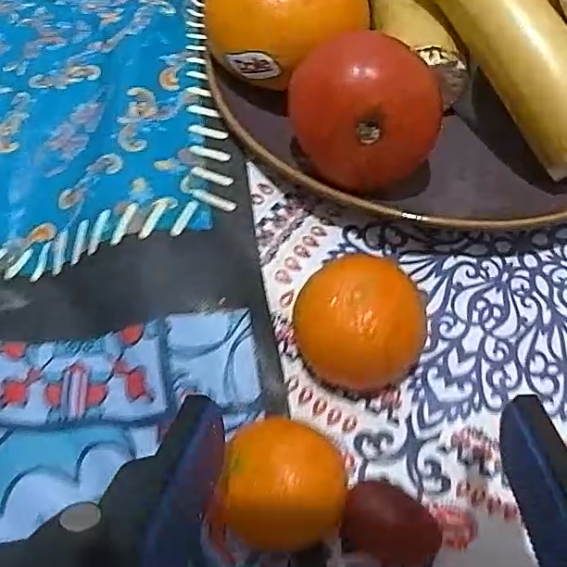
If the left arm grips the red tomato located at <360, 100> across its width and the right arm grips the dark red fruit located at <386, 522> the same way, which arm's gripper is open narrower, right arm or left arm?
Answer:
right arm
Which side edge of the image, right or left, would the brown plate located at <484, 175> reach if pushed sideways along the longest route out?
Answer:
left
